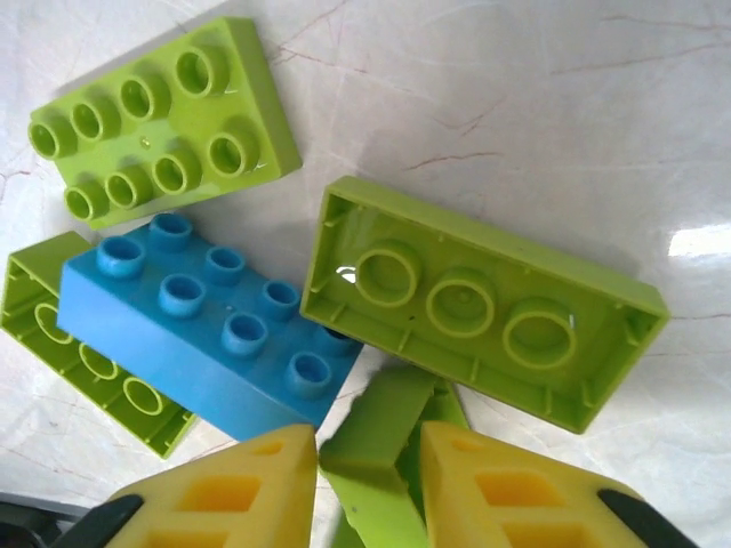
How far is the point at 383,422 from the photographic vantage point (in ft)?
0.295

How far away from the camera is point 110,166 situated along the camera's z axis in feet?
0.352

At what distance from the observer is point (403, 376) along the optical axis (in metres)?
0.108

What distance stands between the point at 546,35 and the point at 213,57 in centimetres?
5.9

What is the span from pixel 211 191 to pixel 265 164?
1.6cm

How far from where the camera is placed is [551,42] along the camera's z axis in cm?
7.4

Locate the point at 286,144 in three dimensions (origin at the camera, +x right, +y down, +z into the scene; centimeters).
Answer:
(-1.6, -2.8, 9.5)

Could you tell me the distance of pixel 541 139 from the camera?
0.267ft

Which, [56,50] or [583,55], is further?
[56,50]

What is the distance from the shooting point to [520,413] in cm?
10.9

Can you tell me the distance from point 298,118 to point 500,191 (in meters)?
0.045

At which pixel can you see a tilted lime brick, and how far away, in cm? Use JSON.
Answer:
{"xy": [383, 451], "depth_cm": 8.2}

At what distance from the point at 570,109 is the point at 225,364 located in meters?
0.080

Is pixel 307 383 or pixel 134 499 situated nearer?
pixel 134 499

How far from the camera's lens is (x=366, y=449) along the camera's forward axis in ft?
0.275

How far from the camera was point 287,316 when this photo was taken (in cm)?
10.3

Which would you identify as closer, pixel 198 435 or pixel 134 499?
pixel 134 499

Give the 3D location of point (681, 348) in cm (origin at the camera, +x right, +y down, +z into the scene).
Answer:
(6.4, 1.5, 8.9)
